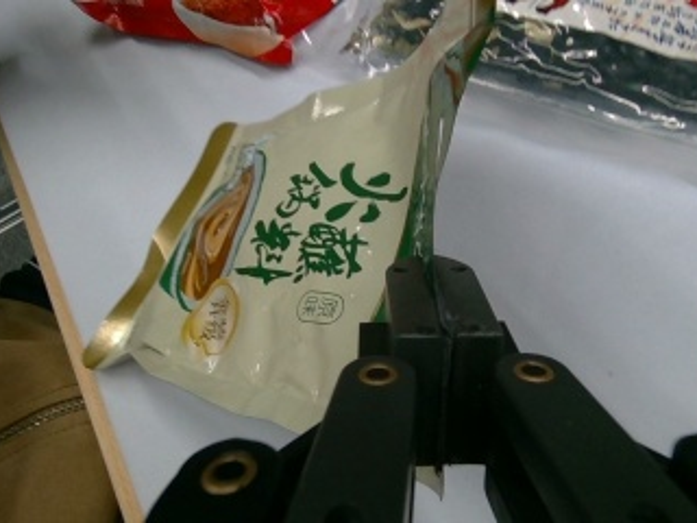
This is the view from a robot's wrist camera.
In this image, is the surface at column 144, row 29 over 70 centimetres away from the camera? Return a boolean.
False
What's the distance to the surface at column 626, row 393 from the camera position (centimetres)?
14.5
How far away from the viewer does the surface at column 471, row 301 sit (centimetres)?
8.6
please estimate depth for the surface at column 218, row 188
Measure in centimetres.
21.1
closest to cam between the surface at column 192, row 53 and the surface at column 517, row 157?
surface at column 517, row 157
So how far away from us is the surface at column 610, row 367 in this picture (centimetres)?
15.0
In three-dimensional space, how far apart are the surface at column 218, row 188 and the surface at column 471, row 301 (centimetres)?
15.2
